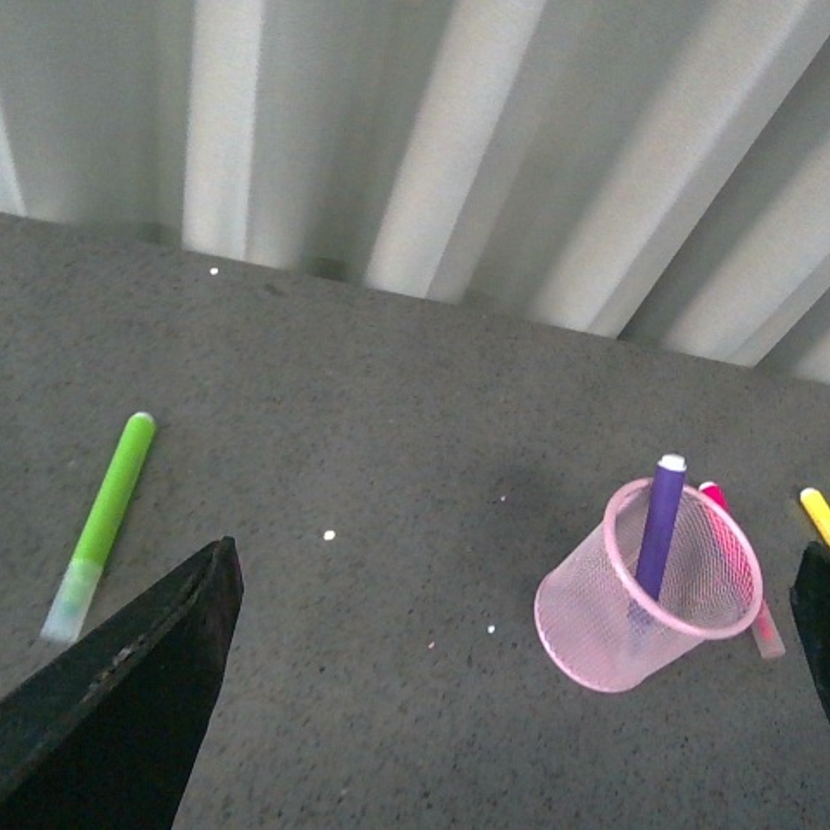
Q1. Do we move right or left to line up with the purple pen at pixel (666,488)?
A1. Right.

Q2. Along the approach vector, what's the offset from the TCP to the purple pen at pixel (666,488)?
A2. Roughly 22.0 centimetres.

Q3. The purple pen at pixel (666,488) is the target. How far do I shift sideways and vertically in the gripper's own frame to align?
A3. 10.6 centimetres right and 14.1 centimetres down.

